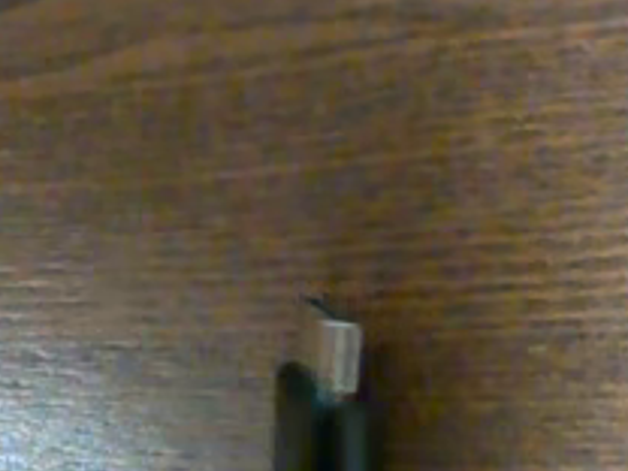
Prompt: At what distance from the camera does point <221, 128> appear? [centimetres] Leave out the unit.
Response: 9.6

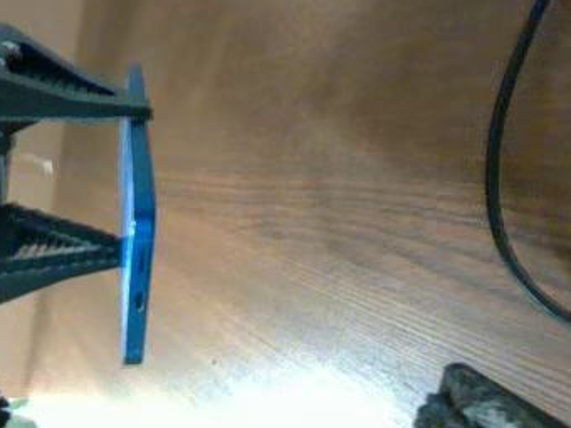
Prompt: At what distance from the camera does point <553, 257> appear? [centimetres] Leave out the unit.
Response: 19.8

